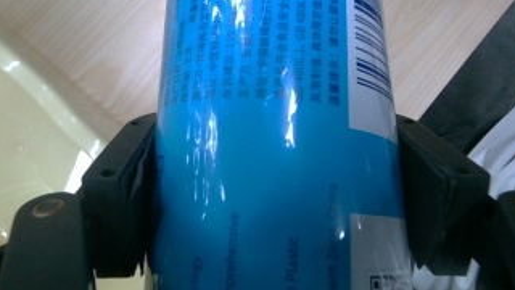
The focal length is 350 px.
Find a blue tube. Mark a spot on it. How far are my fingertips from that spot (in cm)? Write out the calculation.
Where the fingertips would meet: pixel (266, 132), depth ≈ 11.2 cm
Blue tube: pixel (280, 229), depth ≈ 6.4 cm
Ahead = object depth - fingertip depth = 6.4 - 11.2 = -4.8 cm
Right of the fingertips ≈ -0.2 cm
Down from the fingertips ≈ 1.5 cm
Straight-line distance = √(ahead² + right² + down²) = √((-4.8)² + (-0.2)² + 1.5²) = 5.0 cm
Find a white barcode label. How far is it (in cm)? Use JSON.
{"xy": [370, 100], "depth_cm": 7.5}
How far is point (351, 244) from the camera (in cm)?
6.5
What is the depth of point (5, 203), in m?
0.29
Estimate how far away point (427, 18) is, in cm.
33.1
